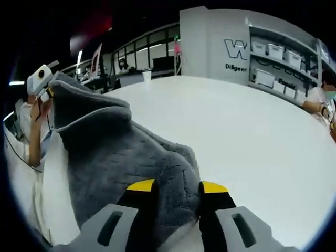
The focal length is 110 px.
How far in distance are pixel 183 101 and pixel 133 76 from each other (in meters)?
2.316

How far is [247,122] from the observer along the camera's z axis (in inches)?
9.27

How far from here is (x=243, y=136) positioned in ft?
0.624

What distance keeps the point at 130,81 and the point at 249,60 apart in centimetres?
247.5

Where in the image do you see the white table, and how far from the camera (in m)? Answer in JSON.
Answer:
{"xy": [252, 136], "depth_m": 0.188}

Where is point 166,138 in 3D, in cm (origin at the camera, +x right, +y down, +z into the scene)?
(-1.5, 1.3, 19.5)

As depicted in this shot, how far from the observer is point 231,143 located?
178 millimetres

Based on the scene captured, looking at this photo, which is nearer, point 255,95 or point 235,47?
point 255,95

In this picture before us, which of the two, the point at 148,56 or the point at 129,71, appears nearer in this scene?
the point at 129,71

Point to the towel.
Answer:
(116, 157)

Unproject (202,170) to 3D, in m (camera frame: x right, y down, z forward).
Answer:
(0.035, 0.050, 0.136)

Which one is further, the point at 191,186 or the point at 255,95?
the point at 255,95

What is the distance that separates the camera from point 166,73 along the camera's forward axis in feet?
8.138

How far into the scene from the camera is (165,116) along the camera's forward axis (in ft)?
0.882

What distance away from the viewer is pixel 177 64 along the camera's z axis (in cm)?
246.6

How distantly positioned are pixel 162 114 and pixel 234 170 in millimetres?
212

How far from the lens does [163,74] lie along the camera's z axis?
7.987 ft

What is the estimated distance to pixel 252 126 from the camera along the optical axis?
219 mm

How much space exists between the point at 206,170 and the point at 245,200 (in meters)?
0.067
